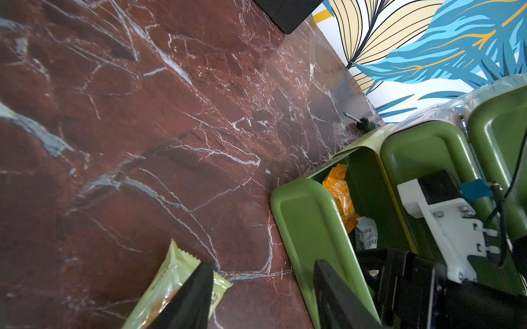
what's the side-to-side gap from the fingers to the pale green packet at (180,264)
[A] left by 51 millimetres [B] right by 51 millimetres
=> A
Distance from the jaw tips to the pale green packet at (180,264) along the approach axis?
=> 13 millimetres
